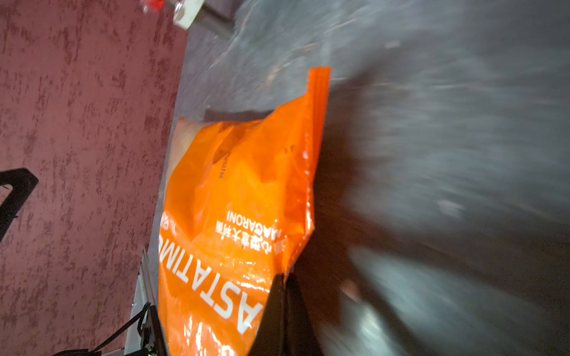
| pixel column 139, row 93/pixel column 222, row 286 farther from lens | Pixel column 139, row 93 |
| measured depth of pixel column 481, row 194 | 0.072 m |
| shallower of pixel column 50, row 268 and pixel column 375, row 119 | Pixel column 375, row 119 |
